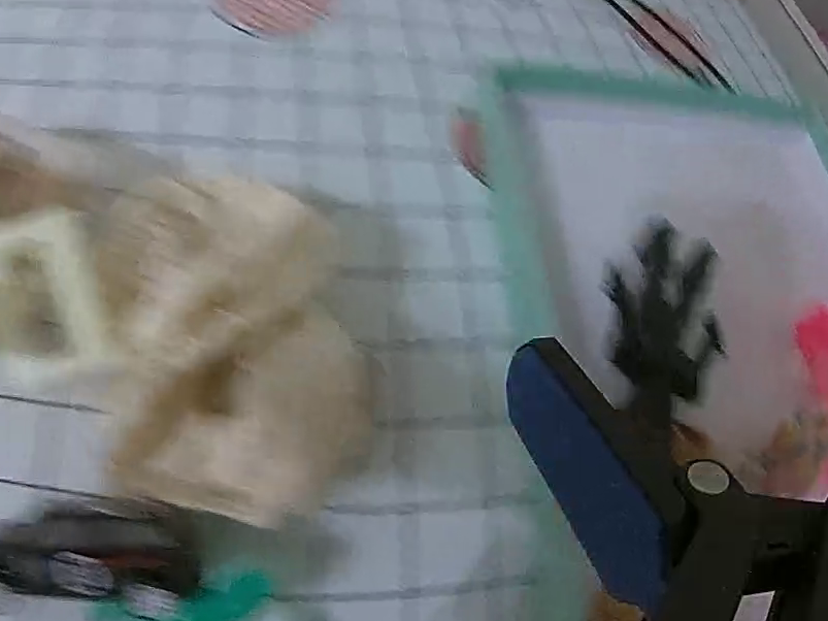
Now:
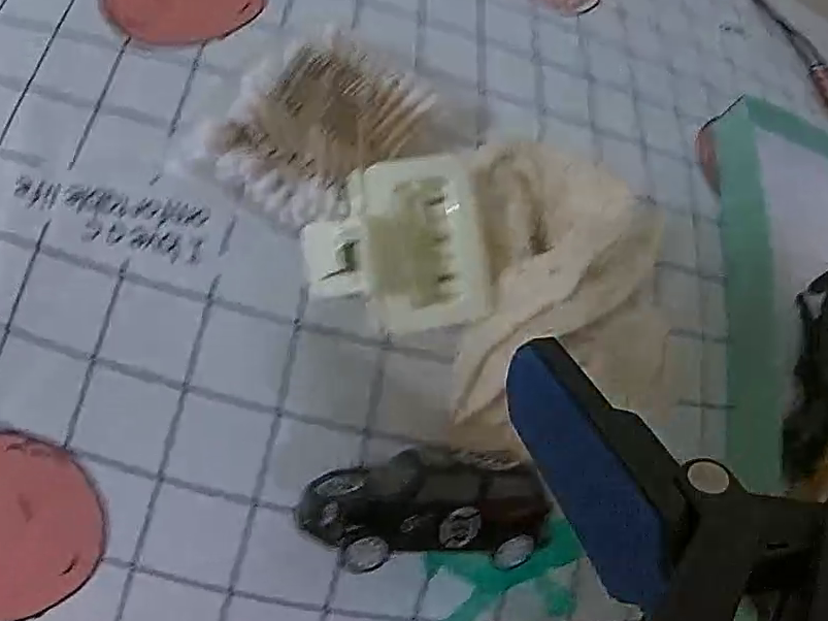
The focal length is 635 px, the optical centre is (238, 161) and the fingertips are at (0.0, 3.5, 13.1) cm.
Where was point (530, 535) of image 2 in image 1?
[163, 588]
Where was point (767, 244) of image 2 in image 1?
[554, 221]
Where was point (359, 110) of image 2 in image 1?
out of view
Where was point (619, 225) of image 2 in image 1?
[251, 246]
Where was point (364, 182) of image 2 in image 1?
out of view
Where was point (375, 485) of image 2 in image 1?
out of view
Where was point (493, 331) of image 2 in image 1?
[137, 377]
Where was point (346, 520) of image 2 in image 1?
out of view
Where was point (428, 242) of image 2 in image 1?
[42, 301]
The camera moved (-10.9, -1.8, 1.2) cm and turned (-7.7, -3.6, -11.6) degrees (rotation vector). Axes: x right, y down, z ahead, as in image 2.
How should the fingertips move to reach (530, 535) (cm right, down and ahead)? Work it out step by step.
Match in image 1: (163, 588)
Lens distortion: too large to triangulate
Estimated depth ≈ 13.8 cm
Right of the camera ≈ 8.0 cm
Down from the camera ≈ 10.2 cm
Offset = (right, down, depth) - fingertips = (8.0, 10.2, 13.8) - (0.0, 3.5, 13.1) = (8.0, 6.7, 0.7) cm
Would closing now pinch that exact spot? no
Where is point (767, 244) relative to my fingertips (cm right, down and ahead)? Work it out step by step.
Match in image 1: (554, 221)
Lens distortion: too large to triangulate
Estimated depth ≈ 19.5 cm
Right of the camera ≈ 22.2 cm
Down from the camera ≈ 3.5 cm
Offset = (right, down, depth) - fingertips = (22.2, 3.5, 19.5) - (0.0, 3.5, 13.1) = (22.2, 0.0, 6.4) cm
Would closing now pinch that exact spot? no
